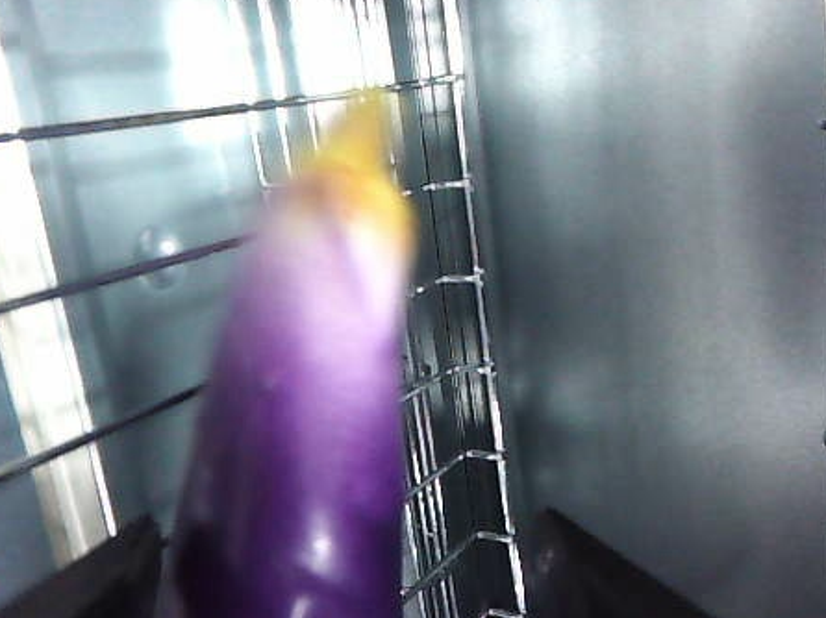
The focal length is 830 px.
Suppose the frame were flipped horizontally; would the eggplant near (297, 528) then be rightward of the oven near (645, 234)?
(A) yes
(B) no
(A)
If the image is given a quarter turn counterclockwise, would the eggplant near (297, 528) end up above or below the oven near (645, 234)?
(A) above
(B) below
(B)
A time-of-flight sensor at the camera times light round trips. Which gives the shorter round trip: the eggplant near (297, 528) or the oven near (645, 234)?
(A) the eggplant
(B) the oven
(A)
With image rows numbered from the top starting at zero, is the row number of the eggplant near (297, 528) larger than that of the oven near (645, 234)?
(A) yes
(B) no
(A)
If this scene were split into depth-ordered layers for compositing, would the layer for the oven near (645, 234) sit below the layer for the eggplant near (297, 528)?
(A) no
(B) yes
(B)
